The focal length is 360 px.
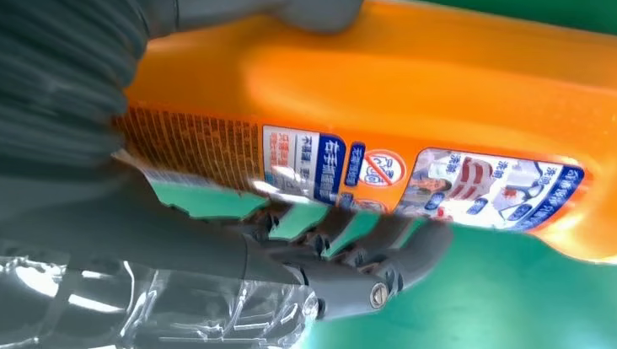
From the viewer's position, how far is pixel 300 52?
10.9 cm

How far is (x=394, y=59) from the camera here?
107mm

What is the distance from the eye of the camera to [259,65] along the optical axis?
110 millimetres

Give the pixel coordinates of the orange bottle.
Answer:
(460, 88)

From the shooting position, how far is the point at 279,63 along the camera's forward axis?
10.9 cm

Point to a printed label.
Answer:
(426, 176)

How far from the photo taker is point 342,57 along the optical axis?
0.11 m
